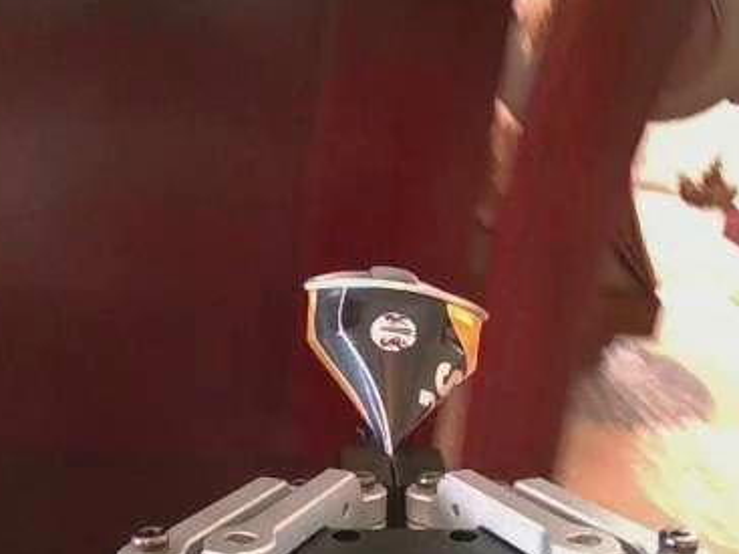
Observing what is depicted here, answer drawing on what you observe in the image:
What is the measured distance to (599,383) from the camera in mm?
1386

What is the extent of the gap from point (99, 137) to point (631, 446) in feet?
2.867

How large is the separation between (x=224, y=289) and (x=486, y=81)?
13.95 inches

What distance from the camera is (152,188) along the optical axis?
32.29 inches

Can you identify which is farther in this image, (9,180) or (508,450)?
(9,180)

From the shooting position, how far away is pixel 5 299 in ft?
2.778

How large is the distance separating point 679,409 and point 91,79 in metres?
1.059

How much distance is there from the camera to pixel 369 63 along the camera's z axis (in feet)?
2.597

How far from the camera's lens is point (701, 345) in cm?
161.1

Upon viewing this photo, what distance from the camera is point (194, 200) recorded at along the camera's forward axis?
32.59 inches

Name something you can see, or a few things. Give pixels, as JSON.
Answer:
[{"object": "crushed shiny scrap", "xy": [391, 349]}]

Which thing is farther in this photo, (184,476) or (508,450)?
(184,476)

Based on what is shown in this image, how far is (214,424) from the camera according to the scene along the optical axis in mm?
919

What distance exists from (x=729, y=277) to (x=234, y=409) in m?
1.607

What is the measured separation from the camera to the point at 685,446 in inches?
47.78

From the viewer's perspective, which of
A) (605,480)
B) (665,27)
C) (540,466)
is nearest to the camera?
(665,27)

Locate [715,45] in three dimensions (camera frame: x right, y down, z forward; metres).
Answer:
(0.520, -0.348, 1.191)

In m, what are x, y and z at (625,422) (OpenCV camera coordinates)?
(0.409, 0.232, 1.269)
